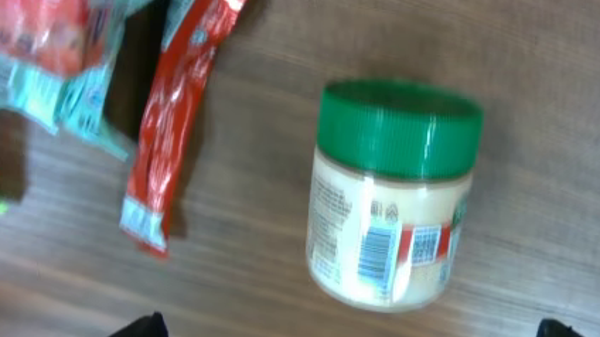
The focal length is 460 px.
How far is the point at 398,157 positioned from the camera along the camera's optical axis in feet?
0.523

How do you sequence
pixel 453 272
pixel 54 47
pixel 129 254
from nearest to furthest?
1. pixel 54 47
2. pixel 453 272
3. pixel 129 254

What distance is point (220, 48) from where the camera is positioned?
222 millimetres

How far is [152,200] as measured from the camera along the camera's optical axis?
0.782 feet

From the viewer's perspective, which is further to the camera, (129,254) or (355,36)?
(129,254)

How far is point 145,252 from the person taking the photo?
0.887 ft

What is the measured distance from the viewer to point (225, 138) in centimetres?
23.8

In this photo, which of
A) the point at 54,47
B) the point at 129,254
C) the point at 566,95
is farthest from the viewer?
the point at 129,254

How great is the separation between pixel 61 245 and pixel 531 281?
26.7cm

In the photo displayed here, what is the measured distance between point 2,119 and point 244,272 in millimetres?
149

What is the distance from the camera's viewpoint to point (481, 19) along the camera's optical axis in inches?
7.84

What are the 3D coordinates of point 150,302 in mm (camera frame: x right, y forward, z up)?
(-88, 284, -80)

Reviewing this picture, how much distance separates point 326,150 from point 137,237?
0.438 feet

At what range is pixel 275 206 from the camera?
0.813 feet

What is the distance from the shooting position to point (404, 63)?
0.693ft

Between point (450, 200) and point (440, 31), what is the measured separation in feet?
0.268

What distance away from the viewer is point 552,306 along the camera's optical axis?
246 mm

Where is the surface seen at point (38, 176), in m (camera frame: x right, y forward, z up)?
(-0.140, 0.264, -0.004)

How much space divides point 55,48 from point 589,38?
0.713ft

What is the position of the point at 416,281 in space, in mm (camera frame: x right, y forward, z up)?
(46, 178, -45)

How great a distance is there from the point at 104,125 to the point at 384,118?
0.130 meters

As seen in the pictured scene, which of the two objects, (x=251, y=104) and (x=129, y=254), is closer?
(x=251, y=104)

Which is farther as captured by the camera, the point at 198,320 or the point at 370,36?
the point at 198,320
